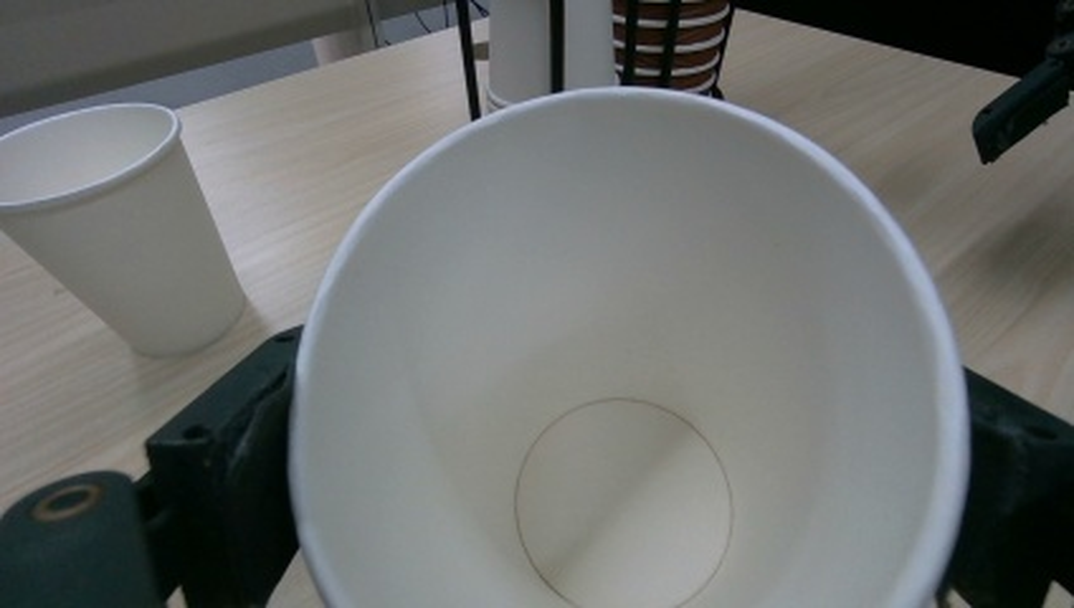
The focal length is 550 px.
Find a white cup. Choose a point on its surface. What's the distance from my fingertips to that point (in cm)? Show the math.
Where the fingertips would meet: at (584, 340), depth ≈ 11.4 cm
White cup: at (115, 224), depth ≈ 19.9 cm
Ahead = object depth − fingertip depth = 19.9 − 11.4 = 8.5 cm
Right of the fingertips ≈ -16.4 cm
Down from the fingertips ≈ -3.7 cm
Straight-line distance = √(ahead² + right² + down²) = √(8.5² + (-16.4)² + (-3.7)²) = 18.8 cm
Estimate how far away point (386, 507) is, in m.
0.08
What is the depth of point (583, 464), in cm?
14.0
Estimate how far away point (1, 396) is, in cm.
23.7
